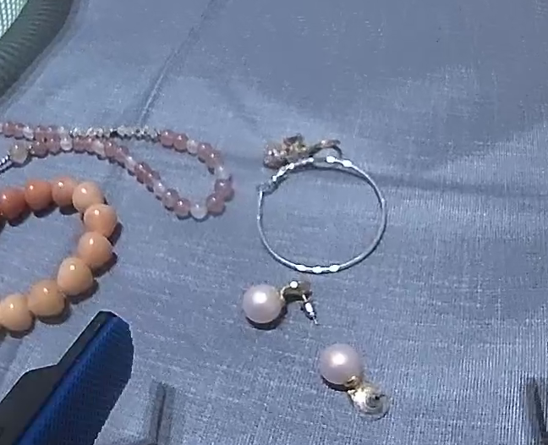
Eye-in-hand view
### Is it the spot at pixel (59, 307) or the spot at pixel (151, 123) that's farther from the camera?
the spot at pixel (151, 123)

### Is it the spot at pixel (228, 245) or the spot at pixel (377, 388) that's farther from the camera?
the spot at pixel (228, 245)

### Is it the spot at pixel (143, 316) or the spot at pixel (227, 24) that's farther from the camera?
the spot at pixel (227, 24)

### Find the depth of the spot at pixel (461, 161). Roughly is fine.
177 mm

